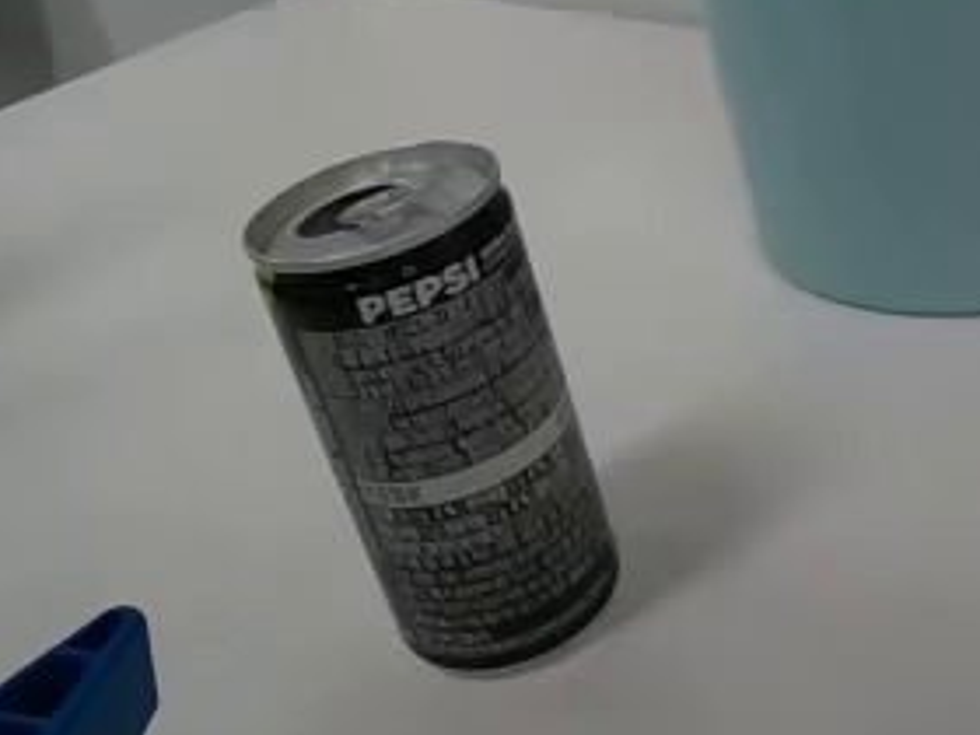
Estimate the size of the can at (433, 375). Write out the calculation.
Real size ≈ 11.1 cm
Edge pixels: (355, 158), (534, 652)
Size in the image = √((534 − 355)² + (652 − 158)²) = 525 px
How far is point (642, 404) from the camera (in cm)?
37.7
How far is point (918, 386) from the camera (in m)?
0.35
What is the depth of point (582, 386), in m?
0.39
